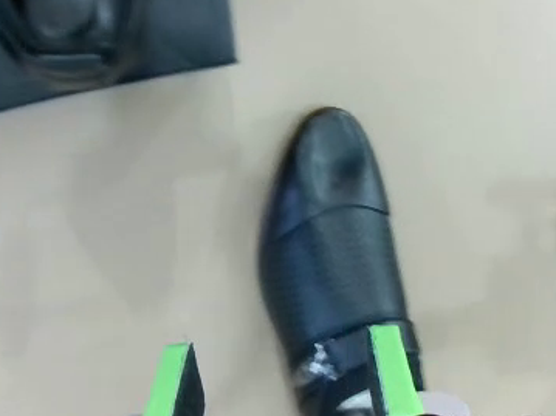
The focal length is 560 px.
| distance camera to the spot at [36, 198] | 13.7 inches. |
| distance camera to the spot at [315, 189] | 14.0 inches. |
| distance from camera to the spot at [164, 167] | 14.4 inches. |
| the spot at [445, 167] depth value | 16.4 inches. |
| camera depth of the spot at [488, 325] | 17.8 inches. |
